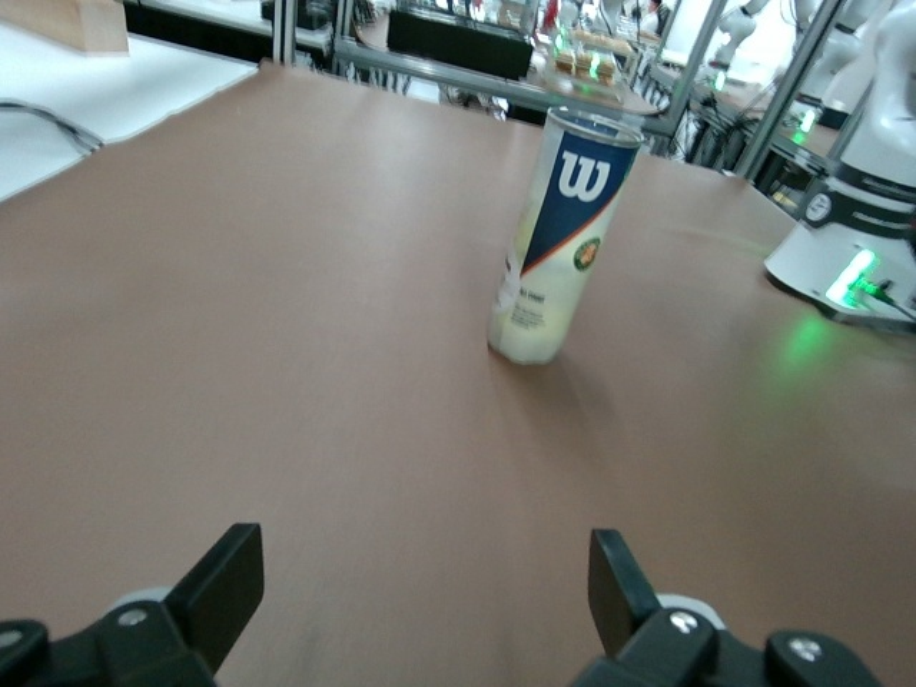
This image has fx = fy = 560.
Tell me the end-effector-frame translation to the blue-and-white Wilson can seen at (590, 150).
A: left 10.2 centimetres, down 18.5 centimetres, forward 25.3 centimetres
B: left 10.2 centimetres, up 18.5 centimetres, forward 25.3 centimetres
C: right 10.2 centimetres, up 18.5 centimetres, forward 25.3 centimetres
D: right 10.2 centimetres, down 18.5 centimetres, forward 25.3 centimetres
C
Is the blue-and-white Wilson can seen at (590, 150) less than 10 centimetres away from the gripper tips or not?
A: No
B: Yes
A
